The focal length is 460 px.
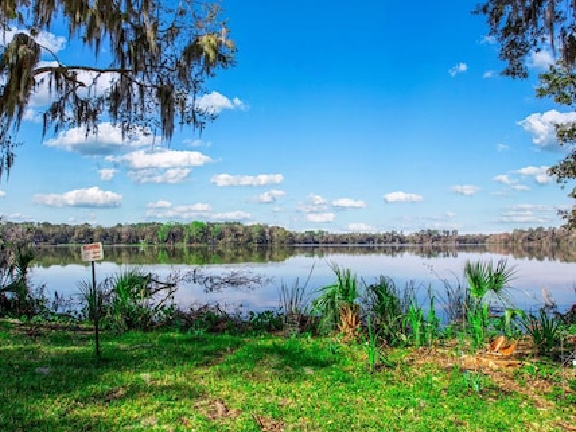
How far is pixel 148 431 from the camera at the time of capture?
131 inches

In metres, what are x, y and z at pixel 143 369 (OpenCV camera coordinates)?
(-1.60, 1.70, 4.89)

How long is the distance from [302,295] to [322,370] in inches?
128

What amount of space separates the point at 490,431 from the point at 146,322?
562cm

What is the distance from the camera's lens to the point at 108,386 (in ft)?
13.9

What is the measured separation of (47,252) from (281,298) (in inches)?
1772

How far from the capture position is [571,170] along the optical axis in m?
12.2

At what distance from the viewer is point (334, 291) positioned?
6.73 metres

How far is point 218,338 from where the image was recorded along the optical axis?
667 cm

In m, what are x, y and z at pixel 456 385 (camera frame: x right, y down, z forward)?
(1.62, 1.65, 4.53)

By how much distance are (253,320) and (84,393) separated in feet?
13.1

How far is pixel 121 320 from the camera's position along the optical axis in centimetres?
747

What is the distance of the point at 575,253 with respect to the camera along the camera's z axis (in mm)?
40152

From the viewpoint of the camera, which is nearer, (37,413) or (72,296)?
(37,413)

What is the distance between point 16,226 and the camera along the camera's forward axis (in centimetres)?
1130

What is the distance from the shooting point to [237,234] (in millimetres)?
71711

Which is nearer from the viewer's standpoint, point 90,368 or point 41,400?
point 41,400

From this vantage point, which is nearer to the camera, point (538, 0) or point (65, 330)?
point (65, 330)

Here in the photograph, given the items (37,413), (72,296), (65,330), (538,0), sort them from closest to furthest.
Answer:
(37,413) < (65,330) < (538,0) < (72,296)

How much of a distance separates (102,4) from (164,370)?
636 centimetres

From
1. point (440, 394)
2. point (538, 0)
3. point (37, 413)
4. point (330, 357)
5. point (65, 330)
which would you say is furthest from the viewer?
point (538, 0)

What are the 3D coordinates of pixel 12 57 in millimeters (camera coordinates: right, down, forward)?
(-4593, -2636, 7485)

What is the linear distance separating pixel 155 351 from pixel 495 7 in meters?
8.88
